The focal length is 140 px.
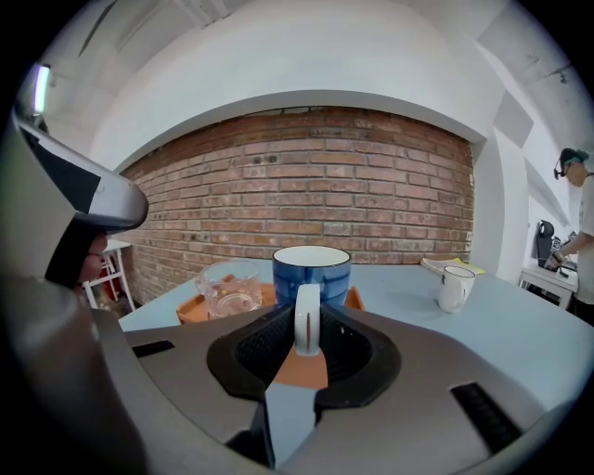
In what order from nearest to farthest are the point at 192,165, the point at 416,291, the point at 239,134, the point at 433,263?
the point at 416,291, the point at 433,263, the point at 239,134, the point at 192,165

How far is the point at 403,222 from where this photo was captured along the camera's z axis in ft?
1.690

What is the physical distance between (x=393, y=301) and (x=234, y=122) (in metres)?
0.934

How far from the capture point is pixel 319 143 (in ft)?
1.679

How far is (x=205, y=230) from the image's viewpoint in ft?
2.046

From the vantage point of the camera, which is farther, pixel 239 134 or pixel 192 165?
pixel 192 165

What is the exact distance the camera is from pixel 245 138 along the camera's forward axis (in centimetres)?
53.9

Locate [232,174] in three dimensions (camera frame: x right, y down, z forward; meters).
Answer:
(-0.321, -0.282, 0.570)

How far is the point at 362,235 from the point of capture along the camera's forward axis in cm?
54.3

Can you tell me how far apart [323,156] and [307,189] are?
15.2 cm

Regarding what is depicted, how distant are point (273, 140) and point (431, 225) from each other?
789 millimetres

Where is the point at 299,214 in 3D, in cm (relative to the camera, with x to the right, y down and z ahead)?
(-1.6, -8.9, 56.1)

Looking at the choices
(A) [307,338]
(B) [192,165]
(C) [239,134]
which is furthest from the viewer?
(B) [192,165]

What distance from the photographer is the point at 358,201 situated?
52.8 centimetres

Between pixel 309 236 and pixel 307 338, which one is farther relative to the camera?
pixel 309 236

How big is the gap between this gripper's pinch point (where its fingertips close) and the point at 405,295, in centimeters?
36.6

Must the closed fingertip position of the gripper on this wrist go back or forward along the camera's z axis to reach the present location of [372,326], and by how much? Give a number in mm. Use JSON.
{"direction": "back", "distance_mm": 37}

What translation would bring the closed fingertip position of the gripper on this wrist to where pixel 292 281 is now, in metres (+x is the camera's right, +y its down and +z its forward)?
(-0.002, -0.015, 0.008)

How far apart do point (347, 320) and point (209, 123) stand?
2.899 feet

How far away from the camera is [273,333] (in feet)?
0.250

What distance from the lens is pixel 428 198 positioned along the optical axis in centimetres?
48.6

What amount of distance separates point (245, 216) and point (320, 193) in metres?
0.336

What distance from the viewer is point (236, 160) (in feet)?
1.832

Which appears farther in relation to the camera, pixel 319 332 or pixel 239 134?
pixel 239 134

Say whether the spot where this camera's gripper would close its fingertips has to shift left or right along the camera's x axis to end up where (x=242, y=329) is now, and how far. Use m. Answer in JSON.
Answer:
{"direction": "left", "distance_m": 0.026}

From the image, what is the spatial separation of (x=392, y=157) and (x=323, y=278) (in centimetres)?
63.1

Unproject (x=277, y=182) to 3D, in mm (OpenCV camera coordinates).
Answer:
(-104, -225, 553)
